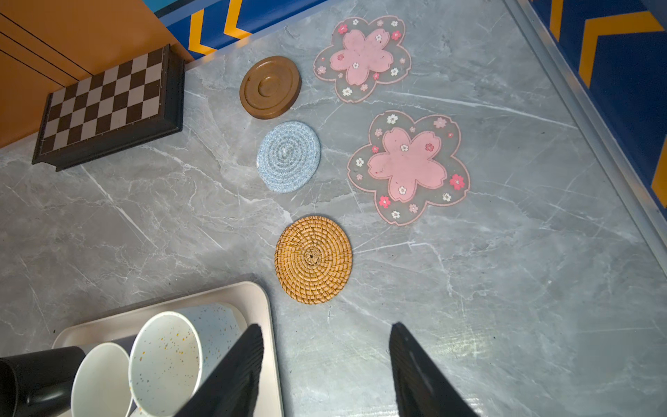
[request] so is the black cup left of the tool tip or what
a: No b: Yes
[reply] b
[request] Should you shift left or right to be lined up with the wooden disc at (269, 90)?
a: right b: left
[reply] b
[request] how far are the fingertips from the blue crochet coaster at (288, 155)?
a: 567 mm b: 293 mm c: 152 mm d: 1098 mm
[reply] b
[request] How far are the tips of the gripper jaws from the rattan coaster at (313, 249)?
a: 466 mm b: 221 mm
[reply] b
[request] Given the wrist camera frame, should the end effector be moved up or down to point directly at the black cup?
a: down b: up
[reply] a
[request] If the hand keeps moving straight where it points, how far until the fingertips are level with the wooden disc at (269, 90)?
a: 192 mm b: 372 mm
[reply] b
[request] up or down, gripper frame, gripper line to the wooden disc at (269, 90), how far
a: down by 67 mm b: up by 67 mm
[reply] b
[request] How far in the gripper's pointing direction does the black cup lie beyond the fingertips?
a: 202 mm b: 108 mm
[reply] b
